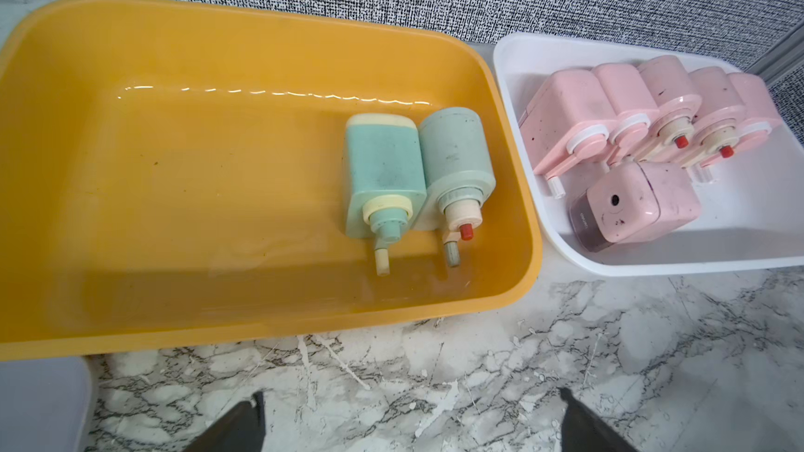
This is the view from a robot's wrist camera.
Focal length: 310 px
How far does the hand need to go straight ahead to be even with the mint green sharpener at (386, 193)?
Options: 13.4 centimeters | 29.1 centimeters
13.4 centimeters
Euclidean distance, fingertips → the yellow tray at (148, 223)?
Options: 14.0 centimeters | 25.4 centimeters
25.4 centimeters
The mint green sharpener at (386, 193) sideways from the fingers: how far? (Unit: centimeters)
left 1.1 centimeters
